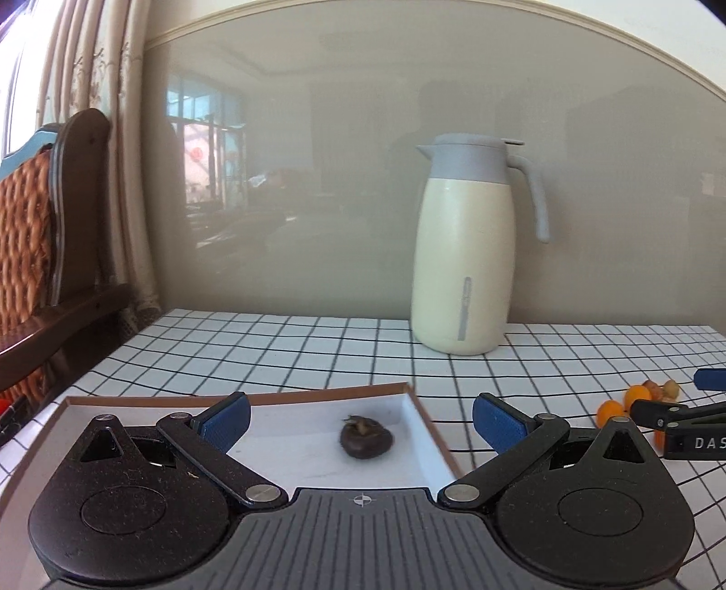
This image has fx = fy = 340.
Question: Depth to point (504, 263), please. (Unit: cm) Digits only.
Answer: 38.8

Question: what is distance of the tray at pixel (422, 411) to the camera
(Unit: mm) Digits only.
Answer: 257

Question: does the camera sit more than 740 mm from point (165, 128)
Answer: no

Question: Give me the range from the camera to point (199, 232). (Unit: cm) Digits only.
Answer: 54.9

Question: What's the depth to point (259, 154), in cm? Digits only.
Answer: 49.2

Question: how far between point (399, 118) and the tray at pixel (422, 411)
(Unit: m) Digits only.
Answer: 0.419

